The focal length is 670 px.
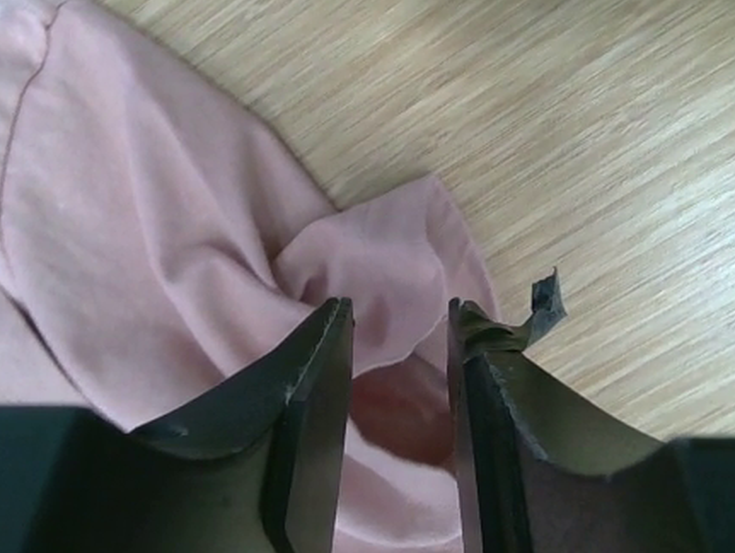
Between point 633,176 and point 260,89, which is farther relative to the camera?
point 260,89

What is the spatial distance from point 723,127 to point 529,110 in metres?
0.055

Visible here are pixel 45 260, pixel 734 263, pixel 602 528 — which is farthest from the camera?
pixel 45 260

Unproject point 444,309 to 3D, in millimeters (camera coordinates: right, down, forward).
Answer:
(21, 9, 185)

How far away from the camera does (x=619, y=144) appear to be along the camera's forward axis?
0.188m

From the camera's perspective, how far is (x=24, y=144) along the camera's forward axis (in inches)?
8.26

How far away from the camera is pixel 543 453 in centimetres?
6.9

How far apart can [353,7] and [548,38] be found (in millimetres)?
60

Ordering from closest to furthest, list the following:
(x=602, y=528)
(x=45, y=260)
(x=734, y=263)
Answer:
1. (x=602, y=528)
2. (x=734, y=263)
3. (x=45, y=260)

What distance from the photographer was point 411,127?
7.96 inches

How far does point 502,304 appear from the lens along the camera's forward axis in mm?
202

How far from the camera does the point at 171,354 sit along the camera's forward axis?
0.209m

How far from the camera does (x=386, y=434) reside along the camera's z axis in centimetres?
20.4

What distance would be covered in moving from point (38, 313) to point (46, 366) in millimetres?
16

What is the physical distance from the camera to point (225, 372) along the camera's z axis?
20.8 cm

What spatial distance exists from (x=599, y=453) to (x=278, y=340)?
140 millimetres

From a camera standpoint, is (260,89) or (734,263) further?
(260,89)

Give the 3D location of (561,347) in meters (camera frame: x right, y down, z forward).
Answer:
(0.059, 0.021, 0.199)

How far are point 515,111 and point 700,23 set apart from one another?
57 mm

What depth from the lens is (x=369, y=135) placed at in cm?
20.5

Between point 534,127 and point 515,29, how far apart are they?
2.9 centimetres

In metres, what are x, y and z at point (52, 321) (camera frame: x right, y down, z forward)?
(-0.094, 0.013, 0.207)
